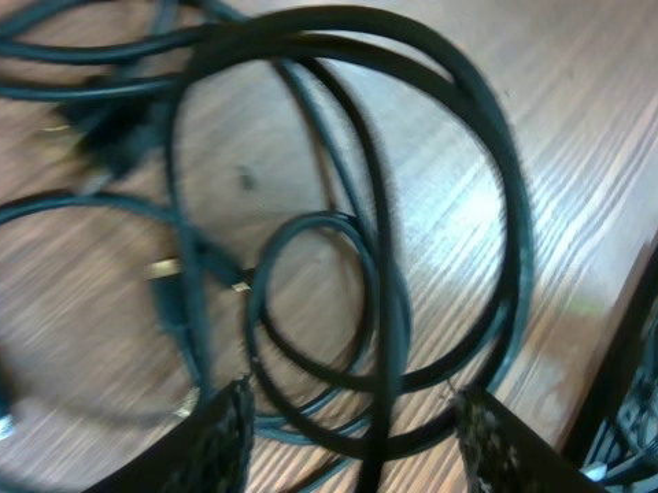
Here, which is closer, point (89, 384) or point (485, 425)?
point (485, 425)

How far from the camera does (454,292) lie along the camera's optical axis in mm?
262

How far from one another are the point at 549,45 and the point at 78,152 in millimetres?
305

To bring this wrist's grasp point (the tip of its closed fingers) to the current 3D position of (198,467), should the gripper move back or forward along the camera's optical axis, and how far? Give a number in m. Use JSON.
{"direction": "back", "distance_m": 0.029}

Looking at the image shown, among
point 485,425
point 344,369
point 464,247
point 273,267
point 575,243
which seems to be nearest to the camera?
point 485,425

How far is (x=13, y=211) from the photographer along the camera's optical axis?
5.94 inches

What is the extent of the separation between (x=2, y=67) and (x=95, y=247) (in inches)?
2.49

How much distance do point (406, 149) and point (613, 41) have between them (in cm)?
25.9

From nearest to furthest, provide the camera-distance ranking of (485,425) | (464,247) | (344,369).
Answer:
(485,425) → (344,369) → (464,247)

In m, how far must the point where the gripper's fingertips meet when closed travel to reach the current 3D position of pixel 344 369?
0.130

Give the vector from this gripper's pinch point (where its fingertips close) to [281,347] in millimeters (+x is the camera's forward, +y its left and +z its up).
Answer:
(103, 27, -10)

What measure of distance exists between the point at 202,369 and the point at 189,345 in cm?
1.1

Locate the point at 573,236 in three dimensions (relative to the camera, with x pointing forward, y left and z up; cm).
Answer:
(33.1, -19.1, 0.8)

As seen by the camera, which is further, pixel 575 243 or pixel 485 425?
pixel 575 243

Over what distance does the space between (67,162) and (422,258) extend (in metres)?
0.171

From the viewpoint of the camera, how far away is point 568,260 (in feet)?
1.075

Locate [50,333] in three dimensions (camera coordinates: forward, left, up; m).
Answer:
(0.159, 0.095, -0.030)

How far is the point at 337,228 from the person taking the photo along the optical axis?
21.5 centimetres

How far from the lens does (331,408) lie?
0.718 ft

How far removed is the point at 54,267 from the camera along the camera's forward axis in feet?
0.520

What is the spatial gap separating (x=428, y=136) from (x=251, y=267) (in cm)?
12.5

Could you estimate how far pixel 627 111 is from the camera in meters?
0.372

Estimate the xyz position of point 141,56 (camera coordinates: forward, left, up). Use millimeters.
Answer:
(169, 69, 70)

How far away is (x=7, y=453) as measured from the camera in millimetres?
153

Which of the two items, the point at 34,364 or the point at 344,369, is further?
the point at 344,369

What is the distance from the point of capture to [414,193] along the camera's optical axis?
0.243 m

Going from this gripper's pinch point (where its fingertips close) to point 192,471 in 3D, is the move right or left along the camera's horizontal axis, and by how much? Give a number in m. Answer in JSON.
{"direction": "left", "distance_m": 0.026}
